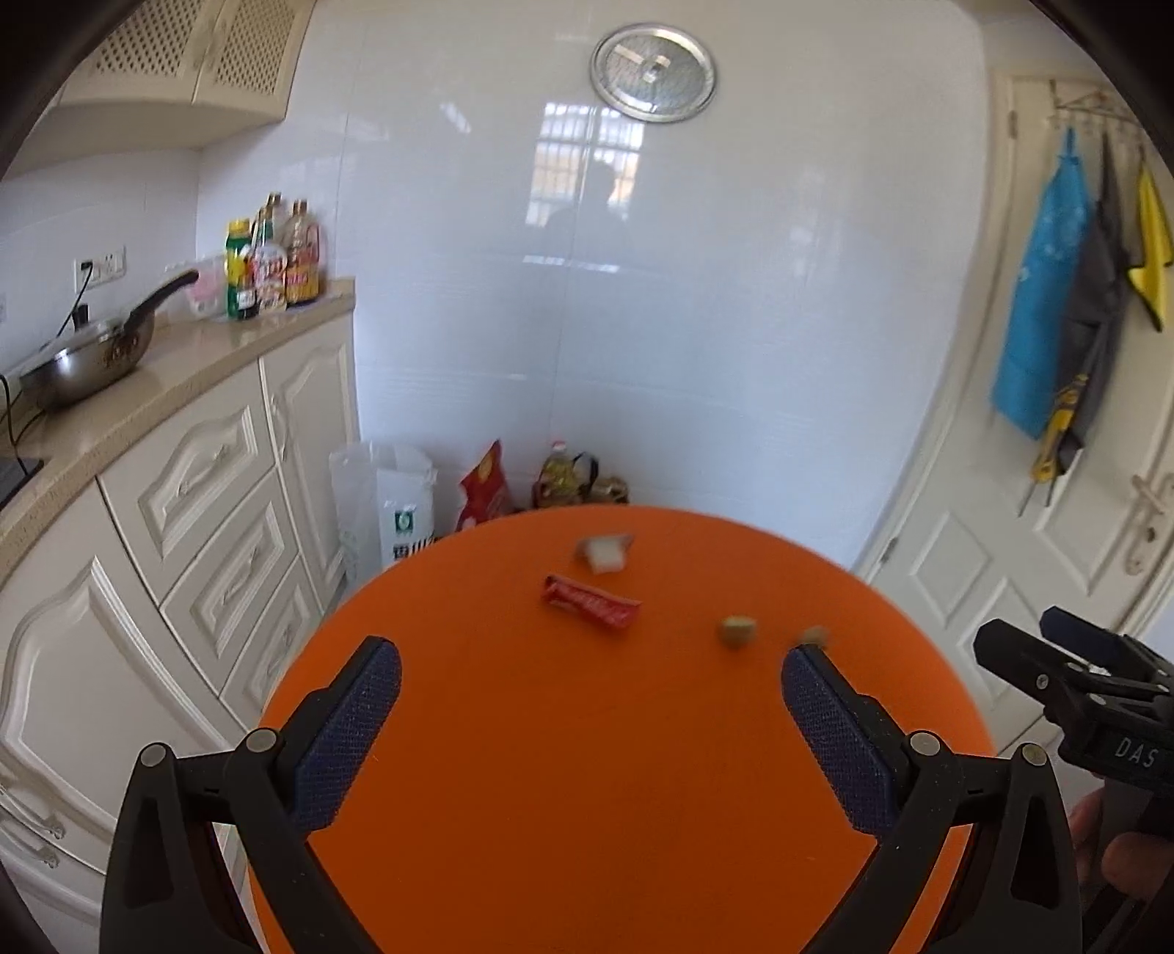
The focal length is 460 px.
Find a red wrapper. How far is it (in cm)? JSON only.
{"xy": [605, 607], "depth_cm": 40.9}
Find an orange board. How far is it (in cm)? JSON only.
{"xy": [544, 759], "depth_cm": 28.2}
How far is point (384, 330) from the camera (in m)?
1.206
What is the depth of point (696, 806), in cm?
25.5
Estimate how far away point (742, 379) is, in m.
1.238
